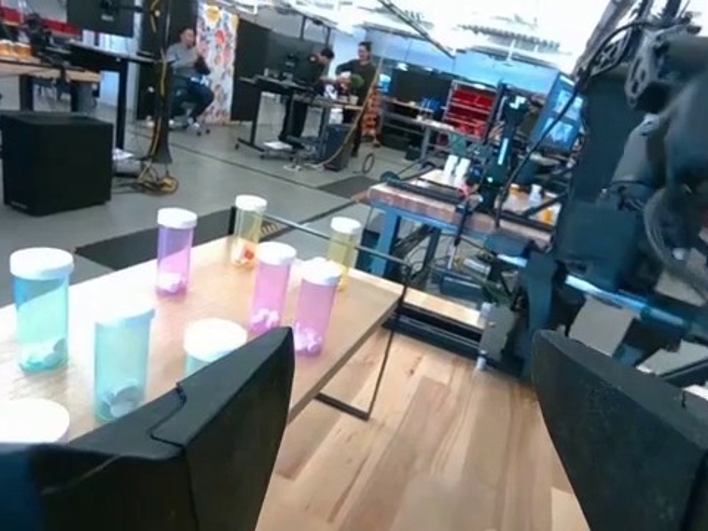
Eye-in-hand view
**Where along the depth axis is the point at (59, 174), counting from the camera? I need it in meters. Number only.**
2.99

**Need the camera-distance difference: the point at (21, 92) minus the point at (162, 288). I need it in meters. Number only.**
2.91

**What's the straight distance from the point at (477, 204) over to the point at (558, 396)? I need it in meters. Number only.**
1.70

**Along the viewing direction, how far away is the point at (477, 204)? I need it in meters. Number only.**
1.73

**Estimate the camera's range to the point at (214, 311). I need it in meters. Number only.**
0.36

**Camera distance of the point at (558, 396)? I need it in meters. Number only.**
0.09

**Tell me the distance between the camera and the point at (412, 80). I need it in meters. Number only.**
5.41

**How long would a straight line from the point at (214, 311) to the point at (412, 80) be? I need it in meters. Number only.**
5.54

